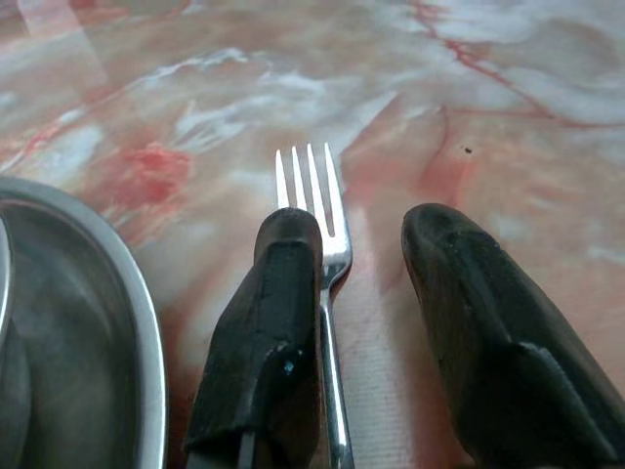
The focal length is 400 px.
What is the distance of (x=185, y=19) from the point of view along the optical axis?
297mm

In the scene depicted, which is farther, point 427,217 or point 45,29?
point 45,29

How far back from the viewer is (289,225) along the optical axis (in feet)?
0.320

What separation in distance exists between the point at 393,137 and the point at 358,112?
2.5 cm

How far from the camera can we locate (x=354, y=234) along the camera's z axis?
136mm

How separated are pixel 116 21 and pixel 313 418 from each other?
35.2 cm

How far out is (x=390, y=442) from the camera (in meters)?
0.090

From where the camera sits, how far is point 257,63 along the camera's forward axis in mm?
232

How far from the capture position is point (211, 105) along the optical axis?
20.8 centimetres

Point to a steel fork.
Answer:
[312,186]

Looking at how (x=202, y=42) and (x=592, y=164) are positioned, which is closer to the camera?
(x=592, y=164)

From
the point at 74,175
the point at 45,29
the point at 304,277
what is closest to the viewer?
the point at 304,277

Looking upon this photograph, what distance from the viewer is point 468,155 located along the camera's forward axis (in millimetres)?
157

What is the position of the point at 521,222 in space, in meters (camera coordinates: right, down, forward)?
(0.072, -0.004, 0.133)

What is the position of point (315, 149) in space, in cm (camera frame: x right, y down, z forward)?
(0.2, -3.6, 17.1)

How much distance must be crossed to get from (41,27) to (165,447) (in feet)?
1.262

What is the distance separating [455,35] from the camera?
224 mm

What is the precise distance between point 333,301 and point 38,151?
18.0 centimetres
